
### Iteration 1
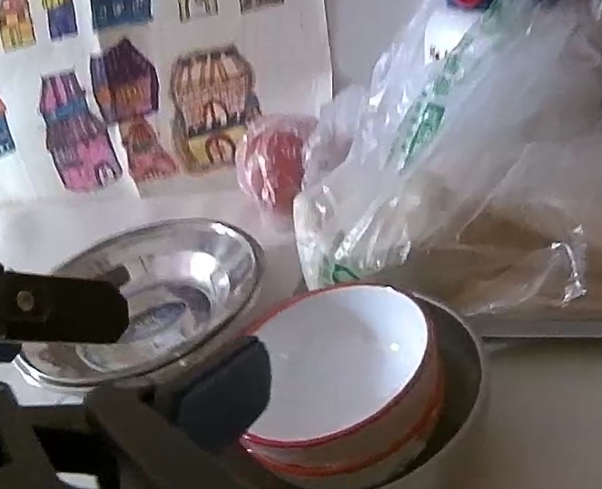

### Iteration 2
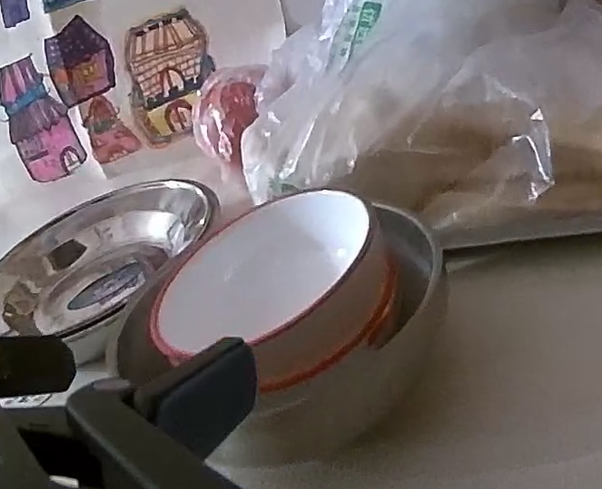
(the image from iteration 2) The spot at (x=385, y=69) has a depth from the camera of 11.2 inches.
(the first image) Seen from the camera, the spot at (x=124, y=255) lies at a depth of 18.1 inches.
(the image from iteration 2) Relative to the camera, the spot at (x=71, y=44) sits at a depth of 20.6 inches.
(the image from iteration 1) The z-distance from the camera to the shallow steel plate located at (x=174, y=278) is 17.4 inches.
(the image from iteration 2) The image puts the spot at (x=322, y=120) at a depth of 11.7 inches.
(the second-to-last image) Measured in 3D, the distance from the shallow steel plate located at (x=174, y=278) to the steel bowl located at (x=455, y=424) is 9.9 inches.
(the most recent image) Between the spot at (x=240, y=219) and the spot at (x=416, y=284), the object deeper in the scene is the spot at (x=240, y=219).
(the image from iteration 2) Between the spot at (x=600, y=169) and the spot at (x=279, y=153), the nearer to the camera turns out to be the spot at (x=600, y=169).
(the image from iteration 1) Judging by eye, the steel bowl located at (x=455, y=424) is 9.4 inches from the camera.
